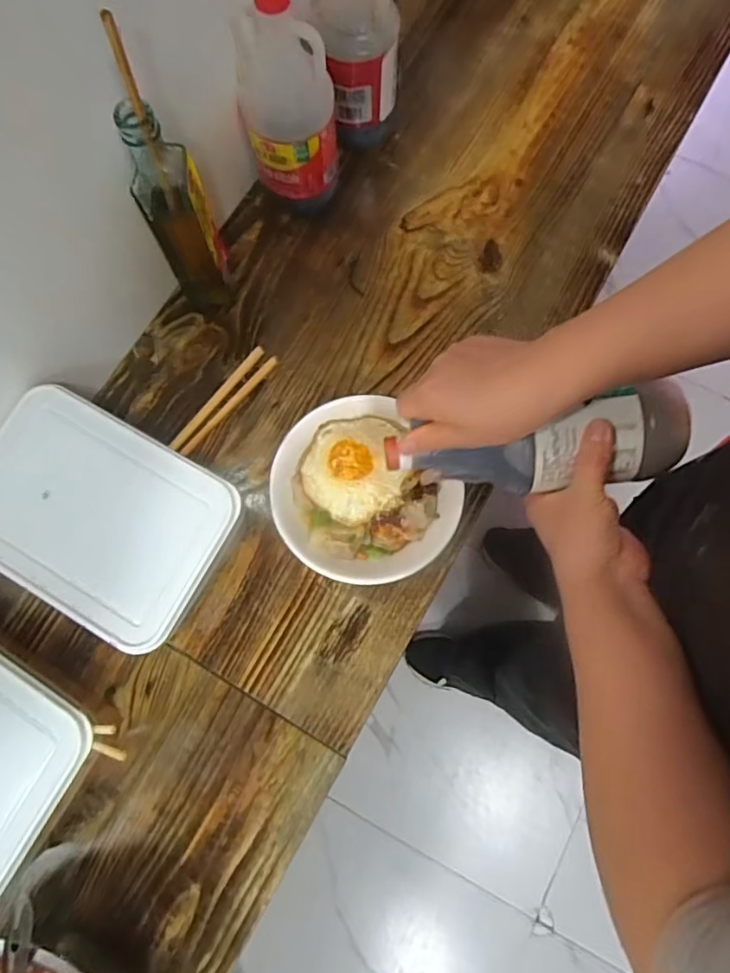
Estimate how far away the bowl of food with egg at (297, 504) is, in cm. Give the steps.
Edge pixels: (268, 490), (464, 490)
Physical size ~ 17.3 cm
Apparent size = 464 - 268 = 196 px
Focal length ~ 570 px
Depth = focal length * physical size / apparent size = 570 * 17.3 / 196 = 50.3 cm
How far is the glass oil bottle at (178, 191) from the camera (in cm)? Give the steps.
Edge pixels: (127, 100), (199, 308)
Physical size ~ 19.2 cm
Apparent size = sqrt((199 - 127)**2 + (308 - 100)**2) = 220 px
Depth = focal length * physical size / apparent size = 570 * 19.2 / 220 = 49.7 cm
